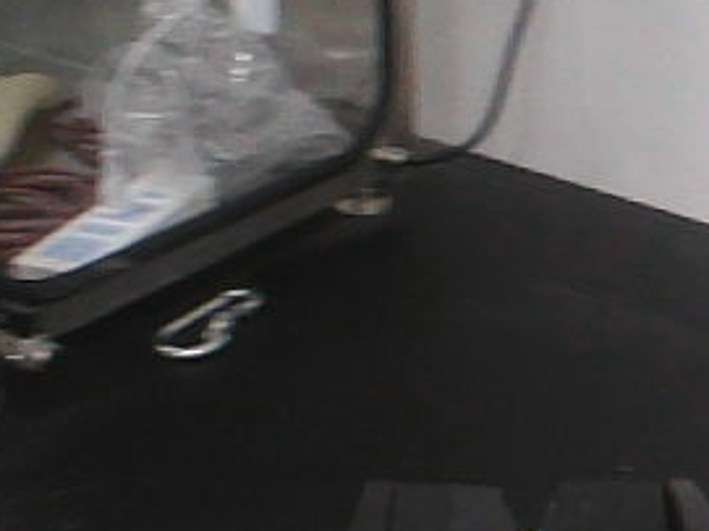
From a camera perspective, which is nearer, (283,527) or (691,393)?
(283,527)

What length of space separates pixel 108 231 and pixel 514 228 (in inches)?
12.76

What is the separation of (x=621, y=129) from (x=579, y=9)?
4.18 inches

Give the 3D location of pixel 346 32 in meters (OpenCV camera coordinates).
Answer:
(-0.006, -0.177, 0.983)

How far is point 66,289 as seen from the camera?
82.0 cm

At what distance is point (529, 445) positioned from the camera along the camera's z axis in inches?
29.94

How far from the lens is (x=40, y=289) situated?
0.804 meters

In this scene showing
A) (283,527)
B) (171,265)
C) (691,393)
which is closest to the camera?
(283,527)

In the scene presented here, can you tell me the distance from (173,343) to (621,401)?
29.5 cm

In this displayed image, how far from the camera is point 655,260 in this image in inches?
38.58

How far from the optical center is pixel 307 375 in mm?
842

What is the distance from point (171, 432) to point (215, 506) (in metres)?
0.078

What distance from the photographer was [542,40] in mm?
1090

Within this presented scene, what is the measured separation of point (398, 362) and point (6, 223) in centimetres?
30.8

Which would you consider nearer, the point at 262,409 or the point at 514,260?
the point at 262,409

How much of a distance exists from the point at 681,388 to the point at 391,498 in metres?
0.726

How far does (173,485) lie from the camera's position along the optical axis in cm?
74.1

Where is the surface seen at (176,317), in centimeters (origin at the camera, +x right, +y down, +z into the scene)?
(-12.0, 3.5, 90.6)

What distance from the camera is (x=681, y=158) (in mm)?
1034

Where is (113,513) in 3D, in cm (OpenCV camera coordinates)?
(-12.7, 13.3, 72.0)

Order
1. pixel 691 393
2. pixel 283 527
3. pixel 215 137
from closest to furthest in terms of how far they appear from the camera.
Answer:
pixel 283 527 < pixel 691 393 < pixel 215 137

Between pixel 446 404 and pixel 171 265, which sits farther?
pixel 171 265

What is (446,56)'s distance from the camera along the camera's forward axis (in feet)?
3.831
